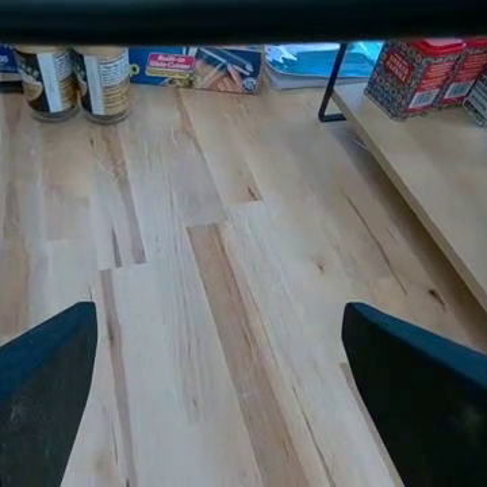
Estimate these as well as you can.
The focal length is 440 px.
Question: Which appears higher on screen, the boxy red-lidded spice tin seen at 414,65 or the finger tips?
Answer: The boxy red-lidded spice tin seen at 414,65

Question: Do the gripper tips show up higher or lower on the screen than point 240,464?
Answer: Higher

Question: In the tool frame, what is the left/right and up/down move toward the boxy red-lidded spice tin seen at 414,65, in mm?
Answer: Right 219 millimetres, then up 73 millimetres

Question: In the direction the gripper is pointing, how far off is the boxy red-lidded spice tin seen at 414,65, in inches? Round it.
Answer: 15 inches

